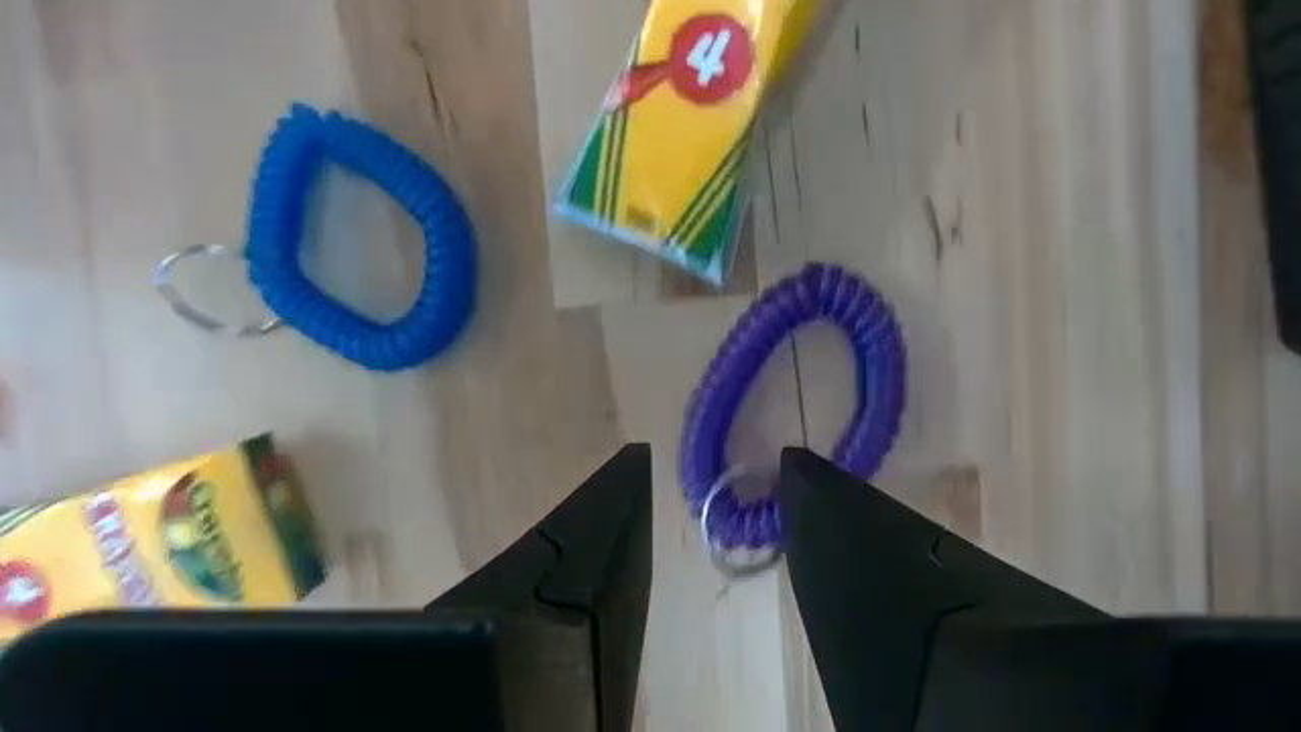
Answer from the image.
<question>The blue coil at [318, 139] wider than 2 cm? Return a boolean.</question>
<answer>true</answer>
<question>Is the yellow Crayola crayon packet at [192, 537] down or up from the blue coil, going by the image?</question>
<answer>down</answer>
